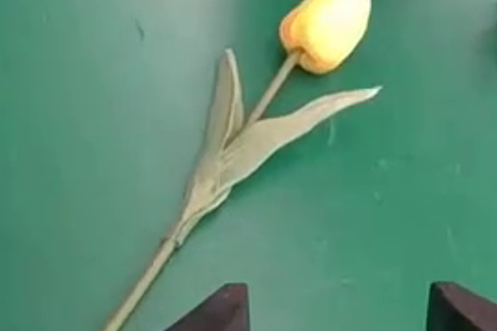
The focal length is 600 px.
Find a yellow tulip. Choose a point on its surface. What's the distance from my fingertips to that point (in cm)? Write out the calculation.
Where the fingertips would meet: at (338, 311), depth ≈ 10.9 cm
Yellow tulip: at (324, 23), depth ≈ 27.0 cm
Forward = object depth - fingertip depth = 27.0 - 10.9 = 16.1 cm
Right of the fingertips ≈ 0.9 cm
Down from the fingertips ≈ -10.3 cm
Distance = √(forward² + right² + down²) = √(16.1² + 0.9² + (-10.3)²) = 19.1 cm
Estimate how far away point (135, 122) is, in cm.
25.6
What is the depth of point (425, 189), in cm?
27.1
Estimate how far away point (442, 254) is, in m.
0.254
